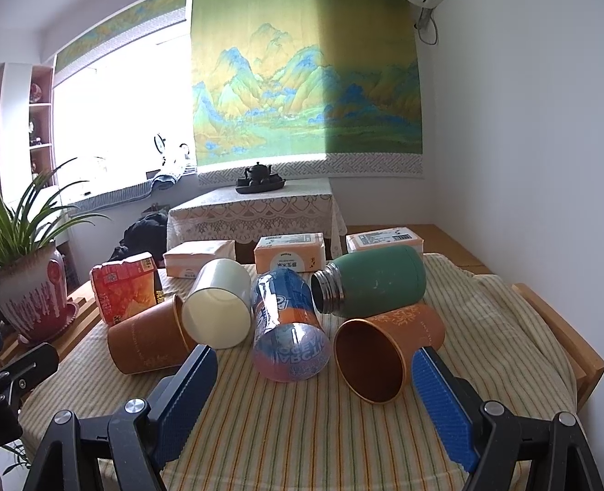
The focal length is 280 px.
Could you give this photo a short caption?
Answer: Containers lie on their sides on a striped tablecloth in front of a robot's grippers.
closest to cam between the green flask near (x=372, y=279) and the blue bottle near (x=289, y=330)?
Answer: the blue bottle
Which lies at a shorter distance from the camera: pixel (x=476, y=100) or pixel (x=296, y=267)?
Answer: pixel (x=296, y=267)
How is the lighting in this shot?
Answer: Bright daylight, with the window overexposed
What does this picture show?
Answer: Two black grippers with blue pads reach toward a table of toppled cups, bottles and boxes, with a potted plant on the left and a landscape picture hanging behind.
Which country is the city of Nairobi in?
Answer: Kenya
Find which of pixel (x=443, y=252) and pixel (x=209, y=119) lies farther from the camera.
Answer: pixel (x=209, y=119)
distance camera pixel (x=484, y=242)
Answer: 1.153 meters
